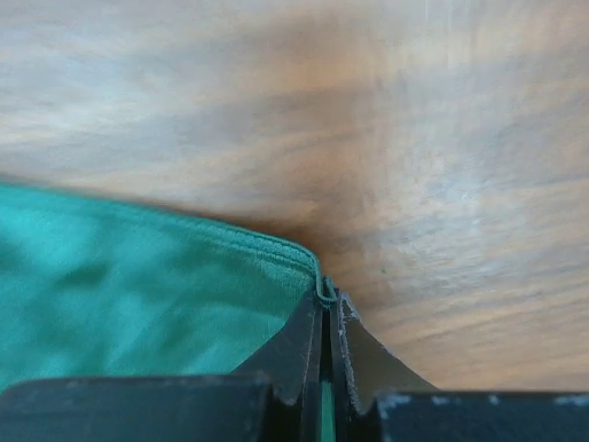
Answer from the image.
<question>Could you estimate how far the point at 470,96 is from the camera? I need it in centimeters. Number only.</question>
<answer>14.3</answer>
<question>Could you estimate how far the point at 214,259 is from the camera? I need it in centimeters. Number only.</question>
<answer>16.4</answer>
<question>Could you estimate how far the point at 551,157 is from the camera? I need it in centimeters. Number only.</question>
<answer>14.7</answer>
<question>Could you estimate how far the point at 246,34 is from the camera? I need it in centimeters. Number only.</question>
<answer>14.2</answer>
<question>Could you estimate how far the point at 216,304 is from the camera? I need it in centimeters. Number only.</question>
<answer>16.9</answer>
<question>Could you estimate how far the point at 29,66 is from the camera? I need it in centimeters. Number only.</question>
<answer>14.9</answer>
